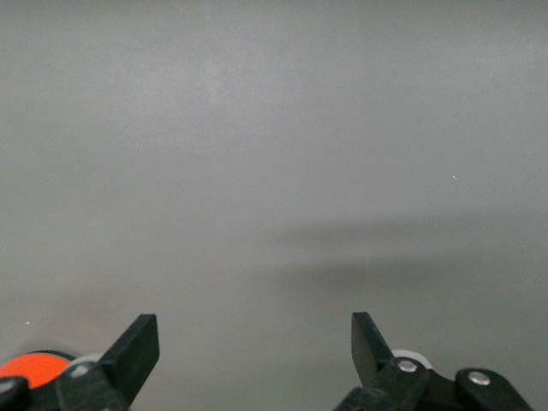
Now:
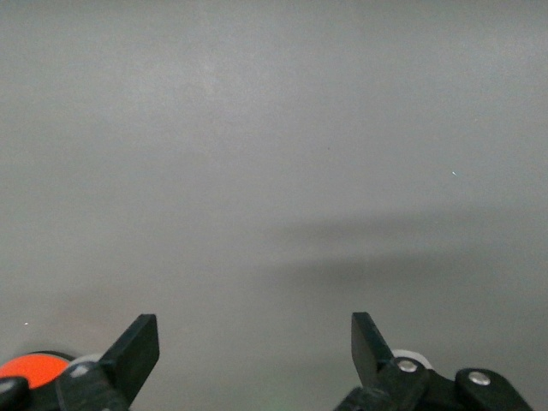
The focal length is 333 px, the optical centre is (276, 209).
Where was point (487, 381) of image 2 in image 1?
on the gripper
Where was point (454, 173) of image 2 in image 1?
[454, 177]
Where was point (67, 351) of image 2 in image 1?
[67, 351]
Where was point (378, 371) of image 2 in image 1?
on the gripper
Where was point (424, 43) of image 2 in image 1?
[425, 48]
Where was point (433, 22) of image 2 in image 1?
[435, 28]
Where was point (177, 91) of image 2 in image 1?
[181, 93]
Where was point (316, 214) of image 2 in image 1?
[317, 216]
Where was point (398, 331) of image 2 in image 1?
[398, 334]
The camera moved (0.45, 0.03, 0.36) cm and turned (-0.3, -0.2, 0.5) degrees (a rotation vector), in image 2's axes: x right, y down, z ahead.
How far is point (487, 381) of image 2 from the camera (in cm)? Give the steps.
Same point in image 1: it moves with the camera, so can't triangulate
Depth ≈ 9.4 cm
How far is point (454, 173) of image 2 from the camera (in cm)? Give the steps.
Same point in image 1: (454, 177)
Lens distortion: small
Without the rotation = (454, 177) rotated by (0.3, 0.2, -0.5) degrees = (455, 174)
Parallax in x = 455 - 454 = 1 px, too small to triangulate
Depth ≈ 49.0 cm
